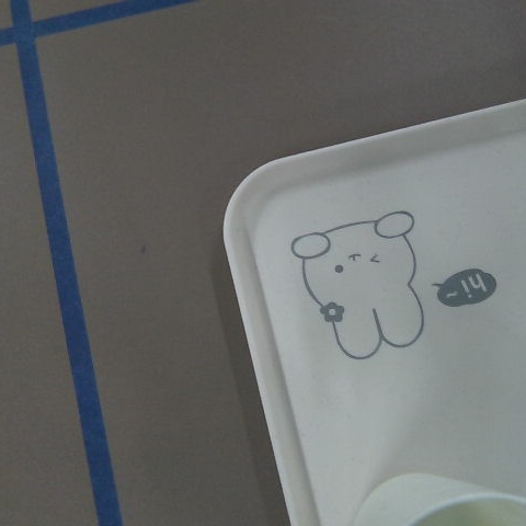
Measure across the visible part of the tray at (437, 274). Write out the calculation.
Actual size ≈ 17.1 cm
Opposite edges: (425, 123), (510, 492)
Size in pixels = √((510 - 425)² + (492 - 123)²) = 379 px
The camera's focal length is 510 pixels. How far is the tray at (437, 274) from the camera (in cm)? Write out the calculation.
Depth = focal length × actual size / size in pixels = 510 × 17.1 / 379 = 23.0 cm
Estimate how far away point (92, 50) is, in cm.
26.4
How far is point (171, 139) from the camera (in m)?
0.255
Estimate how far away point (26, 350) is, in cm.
23.4
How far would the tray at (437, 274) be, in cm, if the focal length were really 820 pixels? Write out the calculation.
Depth = focal length × actual size / size in pixels = 820 × 17.1 / 379 = 37.0 cm
